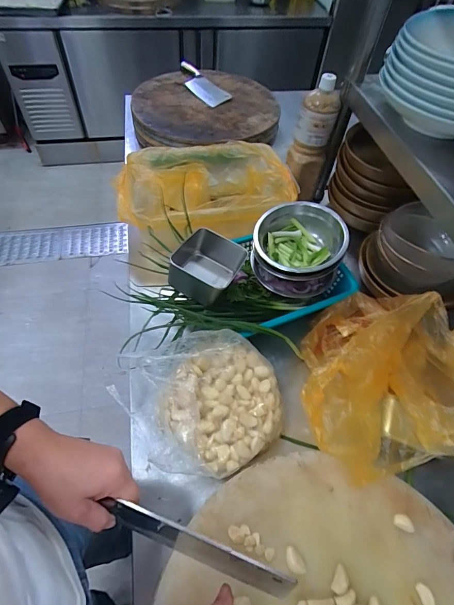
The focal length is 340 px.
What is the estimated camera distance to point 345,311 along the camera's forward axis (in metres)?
0.64

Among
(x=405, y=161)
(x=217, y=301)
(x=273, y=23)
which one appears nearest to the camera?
(x=217, y=301)

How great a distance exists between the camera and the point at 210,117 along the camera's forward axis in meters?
1.00

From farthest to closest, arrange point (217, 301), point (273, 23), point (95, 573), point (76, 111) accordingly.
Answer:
point (76, 111)
point (273, 23)
point (95, 573)
point (217, 301)

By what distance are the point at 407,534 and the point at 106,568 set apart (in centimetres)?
106.7

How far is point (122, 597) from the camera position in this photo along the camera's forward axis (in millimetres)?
1086

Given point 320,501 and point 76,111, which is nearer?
point 320,501

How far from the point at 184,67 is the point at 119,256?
99.7 cm

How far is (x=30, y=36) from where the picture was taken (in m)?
1.57

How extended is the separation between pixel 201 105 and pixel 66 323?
1.13 meters

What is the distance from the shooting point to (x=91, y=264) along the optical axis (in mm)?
1792

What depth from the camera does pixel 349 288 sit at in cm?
68.0

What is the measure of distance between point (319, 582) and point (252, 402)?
9.02 inches

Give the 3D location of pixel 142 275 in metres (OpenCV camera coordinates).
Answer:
(-0.194, -0.063, 0.775)

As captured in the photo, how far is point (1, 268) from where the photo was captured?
5.744 feet

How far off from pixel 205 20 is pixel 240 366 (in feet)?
6.02

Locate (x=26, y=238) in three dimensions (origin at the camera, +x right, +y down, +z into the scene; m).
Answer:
(-1.114, -0.361, 1.858)

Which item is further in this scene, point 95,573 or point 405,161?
point 95,573

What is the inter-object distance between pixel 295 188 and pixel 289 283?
25.0cm

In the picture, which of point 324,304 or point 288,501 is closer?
point 288,501

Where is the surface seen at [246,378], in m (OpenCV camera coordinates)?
(0.032, 0.125, 0.570)

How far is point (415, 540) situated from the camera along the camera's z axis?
44.1 centimetres

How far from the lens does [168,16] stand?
158.7cm
